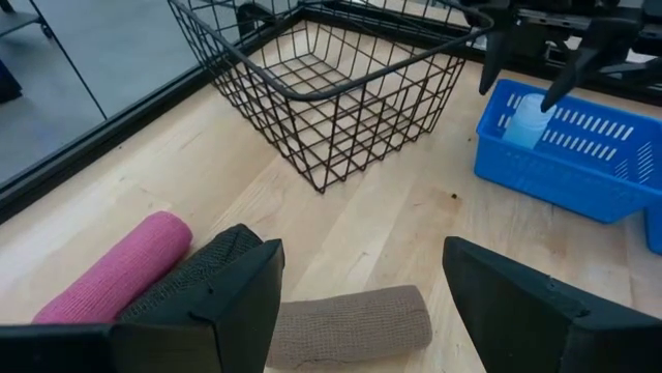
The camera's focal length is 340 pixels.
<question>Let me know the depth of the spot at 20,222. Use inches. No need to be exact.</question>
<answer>Approximately 11 in.</answer>
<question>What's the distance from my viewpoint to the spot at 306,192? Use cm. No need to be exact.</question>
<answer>Roughly 32 cm from the viewpoint.</answer>
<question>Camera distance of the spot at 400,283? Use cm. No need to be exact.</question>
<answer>The camera is 26 cm from the spot at 400,283.</answer>
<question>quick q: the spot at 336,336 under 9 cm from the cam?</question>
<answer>no</answer>
